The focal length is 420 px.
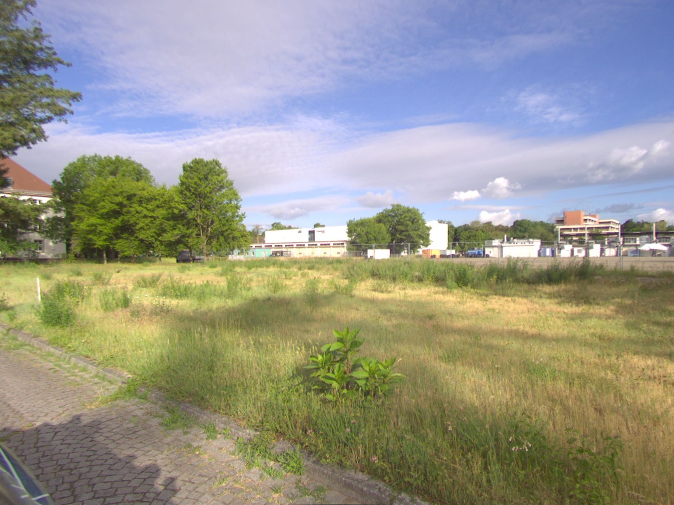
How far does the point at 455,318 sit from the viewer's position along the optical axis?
9.41m

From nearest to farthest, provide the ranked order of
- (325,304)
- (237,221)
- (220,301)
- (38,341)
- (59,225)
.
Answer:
(38,341) < (325,304) < (220,301) < (237,221) < (59,225)

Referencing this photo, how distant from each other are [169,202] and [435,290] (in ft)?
130

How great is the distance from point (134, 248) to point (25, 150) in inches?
602

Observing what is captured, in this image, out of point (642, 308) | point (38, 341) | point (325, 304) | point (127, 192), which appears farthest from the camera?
point (127, 192)

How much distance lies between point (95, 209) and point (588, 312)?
57790 millimetres

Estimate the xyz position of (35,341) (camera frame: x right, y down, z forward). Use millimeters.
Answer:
(-5371, 1538, 7519)

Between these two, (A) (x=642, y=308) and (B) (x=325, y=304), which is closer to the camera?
(A) (x=642, y=308)

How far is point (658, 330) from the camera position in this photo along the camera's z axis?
7.01 m

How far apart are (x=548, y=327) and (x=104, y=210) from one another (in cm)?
5369

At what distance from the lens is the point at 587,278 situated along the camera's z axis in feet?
44.4

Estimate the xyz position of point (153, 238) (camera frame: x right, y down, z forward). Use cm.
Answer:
(-2251, -169, 5166)

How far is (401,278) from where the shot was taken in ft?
54.9

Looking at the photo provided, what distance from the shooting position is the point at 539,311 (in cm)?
976

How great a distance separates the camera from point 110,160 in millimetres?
68810

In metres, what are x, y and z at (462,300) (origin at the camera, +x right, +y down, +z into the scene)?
(3.50, 1.30, 11.71)

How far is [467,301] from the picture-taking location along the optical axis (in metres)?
12.3

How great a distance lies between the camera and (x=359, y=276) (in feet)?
59.3

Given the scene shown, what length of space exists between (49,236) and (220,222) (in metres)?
50.3

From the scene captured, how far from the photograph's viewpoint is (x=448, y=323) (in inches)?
344

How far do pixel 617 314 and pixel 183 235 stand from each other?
134 ft

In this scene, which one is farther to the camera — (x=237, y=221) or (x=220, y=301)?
(x=237, y=221)

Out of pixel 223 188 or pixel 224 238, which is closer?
pixel 223 188
